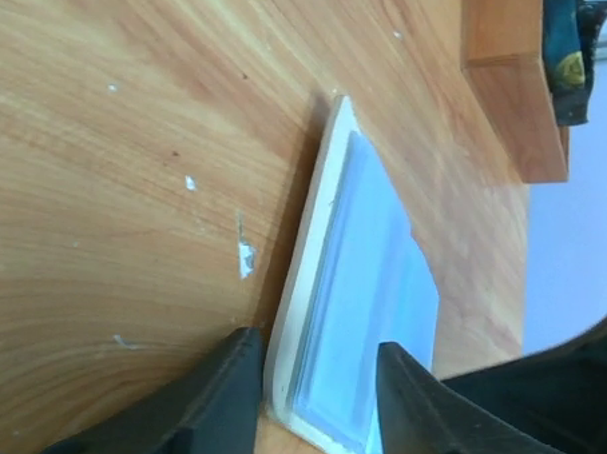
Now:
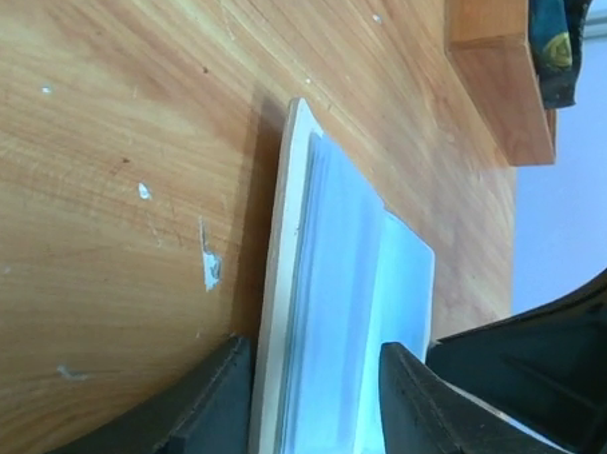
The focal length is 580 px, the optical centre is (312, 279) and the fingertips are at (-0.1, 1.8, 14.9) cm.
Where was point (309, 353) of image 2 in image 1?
[326, 343]
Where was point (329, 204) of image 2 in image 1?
[358, 206]
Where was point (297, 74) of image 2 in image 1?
[325, 83]
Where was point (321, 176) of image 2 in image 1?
[354, 176]
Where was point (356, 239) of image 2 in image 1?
[378, 241]
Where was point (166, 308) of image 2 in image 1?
[205, 290]
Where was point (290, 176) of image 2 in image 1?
[325, 175]
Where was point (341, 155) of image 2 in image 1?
[374, 156]
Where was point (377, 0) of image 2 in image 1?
[398, 18]
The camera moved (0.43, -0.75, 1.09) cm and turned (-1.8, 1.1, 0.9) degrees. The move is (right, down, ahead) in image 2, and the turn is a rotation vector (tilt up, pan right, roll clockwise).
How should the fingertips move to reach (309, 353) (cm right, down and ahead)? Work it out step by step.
Same point in image 1: (326, 343)
Lens distortion: small
Without the rotation = (326, 343) rotated by (1.8, -1.1, -0.9) degrees = (316, 324)
Disparity in y = 324 − 353 = -29 px
Pixels from centre = 324 − 279 = 45 px
Depth = (focal length × move down − pixels from centre × move ahead) / disparity = (580 × (-0.75) − 45 × 1.09) / (-29) = (-435 − 49.05) / (-29) = -484.05 / (-29) = 16.7 cm
Right of the camera = (x − centre x) × depth / focal length = (309 − 312) × 16.7 / 580 = -0.1 cm
Down from the camera = (y − centre y) × depth / focal length = (353 − 279) × 16.7 / 580 = 2.1 cm
From the fingertips = (right, down, depth) − fingertips = (-0.1, 2.1, 16.7) − (-0.1, 1.8, 14.9) = (0.0, 0.3, 1.8) cm
Between the fingers? maybe
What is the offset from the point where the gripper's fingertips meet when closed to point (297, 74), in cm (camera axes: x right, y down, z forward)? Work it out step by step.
Same point in image 1: (325, 83)
Lens distortion: small
Without the rotation = (325, 83) rotated by (1.8, -1.1, -0.9) degrees = (311, 62)
Disparity in x = 311 − 297 = 14 px
Pixels from centre = 311 − 312 = -1 px
Depth = (focal length × move right − pixels from centre × move ahead) / disparity = (580 × 0.43 − (-1) × 1.09) / 14 = (249.4 − (-1.09)) / 14 = 250.49 / 14 = 17.9 cm
Right of the camera = (x − centre x) × depth / focal length = (297 − 312) × 17.9 / 580 = -0.5 cm
Down from the camera = (y − centre y) × depth / focal length = (74 − 279) × 17.9 / 580 = -6.3 cm
From the fingertips = (right, down, depth) − fingertips = (-0.5, -6.3, 17.9) − (-0.1, 1.8, 14.9) = (-0.4, -8.1, 3.0) cm
Between the fingers? no
